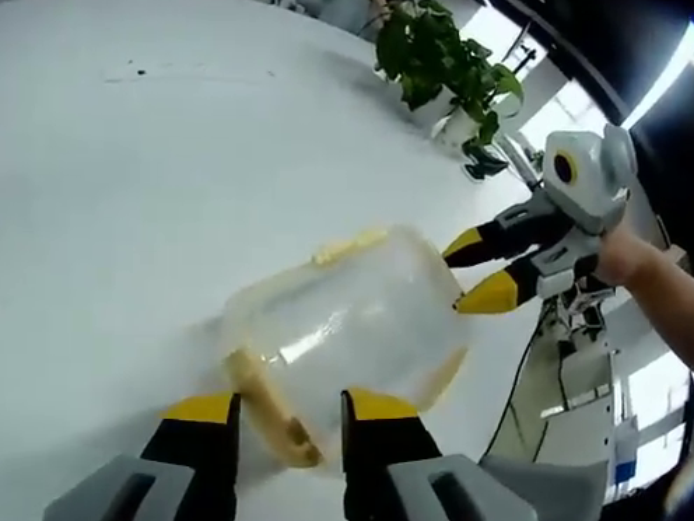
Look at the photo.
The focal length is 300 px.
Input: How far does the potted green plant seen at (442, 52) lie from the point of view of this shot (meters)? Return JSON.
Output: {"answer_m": 0.454}
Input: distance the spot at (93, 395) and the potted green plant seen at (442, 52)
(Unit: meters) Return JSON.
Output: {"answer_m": 0.683}
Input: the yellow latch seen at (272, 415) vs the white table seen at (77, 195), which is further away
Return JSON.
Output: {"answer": "white table"}
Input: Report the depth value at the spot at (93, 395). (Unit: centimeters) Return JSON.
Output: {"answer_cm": 10.8}
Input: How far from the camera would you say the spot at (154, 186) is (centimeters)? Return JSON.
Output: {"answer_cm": 19.5}
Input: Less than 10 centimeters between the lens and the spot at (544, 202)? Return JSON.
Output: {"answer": false}
